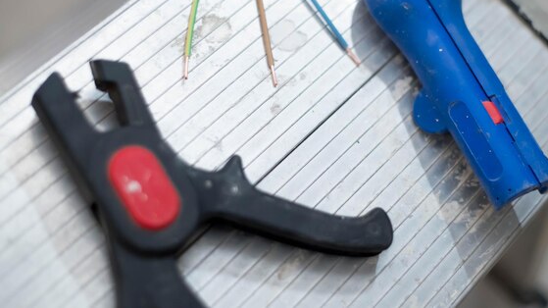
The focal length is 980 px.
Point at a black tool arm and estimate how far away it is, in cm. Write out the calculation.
Position in the image: (288, 215)
Edge pixels: (190, 176), (386, 246)
Apparent span = sqrt((386 - 190)^2 + (246 - 176)^2) = 208 px
Actual span ≈ 9.0 cm
Depth = focal length * actual span / apparent span = 980 * 9.0 / 208 = 42.4 cm
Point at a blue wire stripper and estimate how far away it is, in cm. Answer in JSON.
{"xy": [456, 77], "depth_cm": 45.6}
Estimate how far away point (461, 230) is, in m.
0.462
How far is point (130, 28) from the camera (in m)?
0.457
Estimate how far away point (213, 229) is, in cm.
43.0
